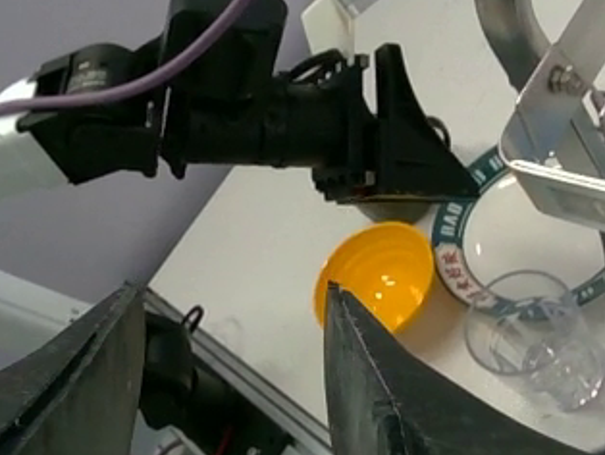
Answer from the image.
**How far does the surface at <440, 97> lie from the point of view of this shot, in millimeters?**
About 858 millimeters

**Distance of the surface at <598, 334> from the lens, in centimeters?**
About 60.9 centimeters

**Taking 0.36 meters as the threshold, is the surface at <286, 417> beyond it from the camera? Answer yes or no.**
Yes

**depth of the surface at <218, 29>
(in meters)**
About 0.412 meters

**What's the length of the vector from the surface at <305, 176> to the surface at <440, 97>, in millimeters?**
About 185 millimeters

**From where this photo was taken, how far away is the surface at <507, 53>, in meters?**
About 0.284 meters

